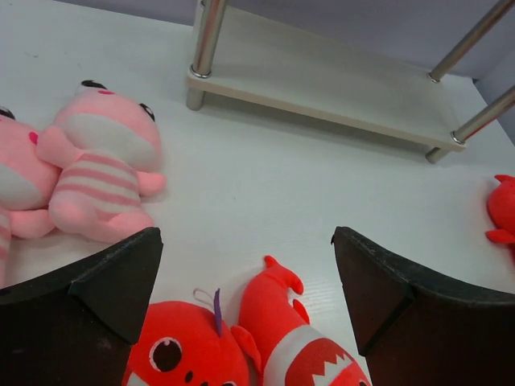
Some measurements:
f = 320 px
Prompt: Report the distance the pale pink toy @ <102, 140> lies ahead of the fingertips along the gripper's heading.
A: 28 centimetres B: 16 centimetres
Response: B

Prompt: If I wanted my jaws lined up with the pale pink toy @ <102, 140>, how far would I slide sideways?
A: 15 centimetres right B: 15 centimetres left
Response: B

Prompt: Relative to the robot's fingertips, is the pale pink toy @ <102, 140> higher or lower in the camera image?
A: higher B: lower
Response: A

